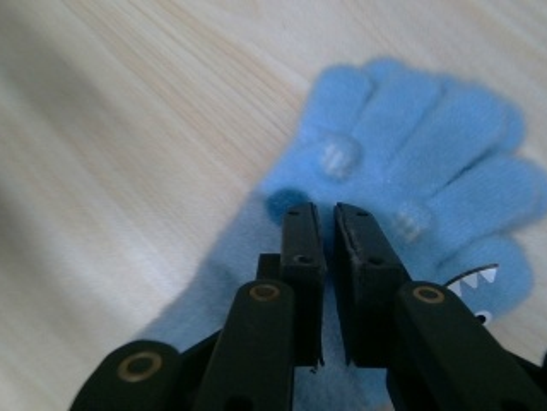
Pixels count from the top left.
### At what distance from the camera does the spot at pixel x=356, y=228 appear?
8.3 centimeters, roughly.

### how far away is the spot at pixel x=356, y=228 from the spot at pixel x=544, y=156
Approximately 8.2 centimeters.

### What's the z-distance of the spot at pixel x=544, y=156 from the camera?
Its depth is about 11.9 centimeters.

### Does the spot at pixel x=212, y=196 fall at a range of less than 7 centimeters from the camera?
No

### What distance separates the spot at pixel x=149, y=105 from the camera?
I'd estimate 14.7 centimeters.

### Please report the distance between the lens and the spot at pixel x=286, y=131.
The depth is 13.6 centimeters.

